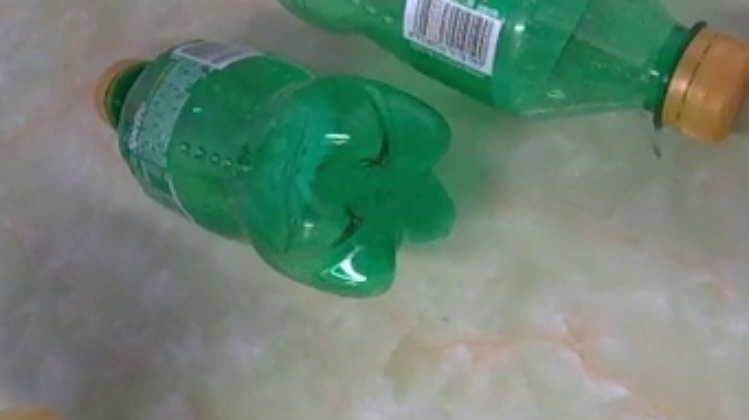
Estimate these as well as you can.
Is the orange cap at (714, 78) wider than a width of 30 millimetres? Return a boolean.
Answer:
false
With the wrist camera held in place, toward which side should the orange cap at (714, 78) be moved to centre it horizontally in the image?
Answer:
left
